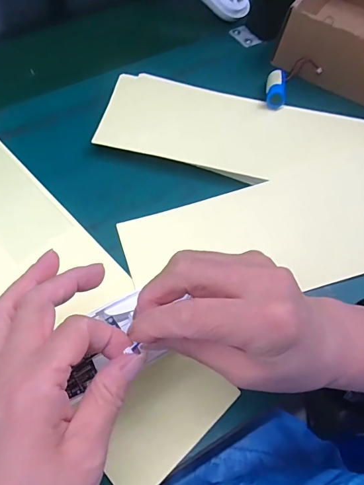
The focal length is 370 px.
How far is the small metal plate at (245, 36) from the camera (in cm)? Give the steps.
Endpoints: (229, 31), (261, 42)
Actual size ~ 4.6 cm
Size in pixels = sqrt((261 - 229)**2 + (42 - 31)**2) = 34 px
Depth = focal length * actual size / size in pixels = 370 * 4.6 / 34 = 50.1 cm
